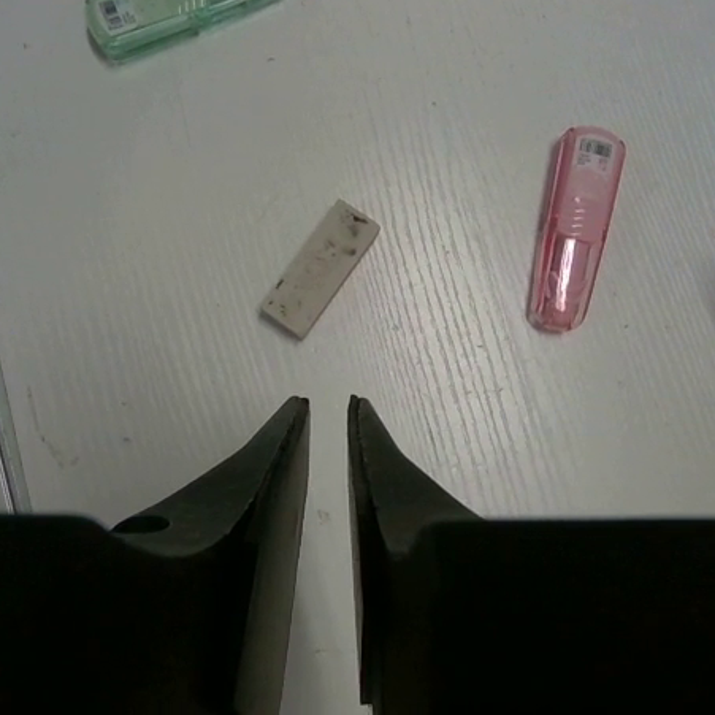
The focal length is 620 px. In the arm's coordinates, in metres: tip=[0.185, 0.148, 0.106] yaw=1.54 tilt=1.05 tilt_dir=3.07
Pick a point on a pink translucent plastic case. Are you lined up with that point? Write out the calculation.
Pink translucent plastic case: pixel (592, 152)
Where the gripper would land if lowered vertically: (321, 424)
Gap right in the image ≈ 0.109 m
Gap up in the image ≈ 0.110 m
Image right, in the arm's axes = (cos(yaw), sin(yaw)) = (cos(1.54), sin(1.54)) = (0.031, 1.000)
Image up, in the arm's axes = (-sin(yaw), cos(yaw)) = (-1.000, 0.031)
Move = gap right × image right + gap up × image up = 0.109 × (0.031, 1.000) + 0.110 × (-1.000, 0.031) = (-0.107, 0.112) m
New position = tip + move = (0.185, 0.148) + (-0.107, 0.112) = (0.078, 0.260) m
Length of the move = √((-0.107)² + 0.112²) = 0.155 m
Lined up (within 0.02 m)? 0.155 ≥ 0.02, so no
